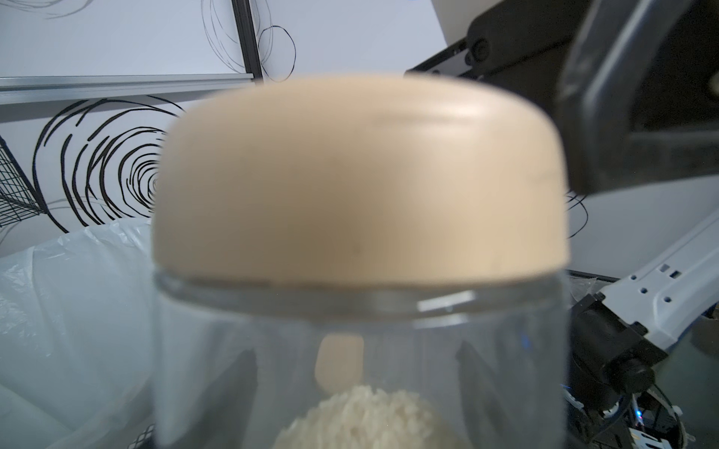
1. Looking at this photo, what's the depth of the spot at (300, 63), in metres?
~0.635 metres
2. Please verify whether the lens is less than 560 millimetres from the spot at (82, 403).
Yes
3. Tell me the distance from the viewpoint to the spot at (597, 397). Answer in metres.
~0.327 metres
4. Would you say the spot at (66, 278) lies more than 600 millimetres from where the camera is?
No
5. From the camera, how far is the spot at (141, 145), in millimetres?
~490 millimetres
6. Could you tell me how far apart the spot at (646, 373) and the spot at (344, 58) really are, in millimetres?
~707 millimetres
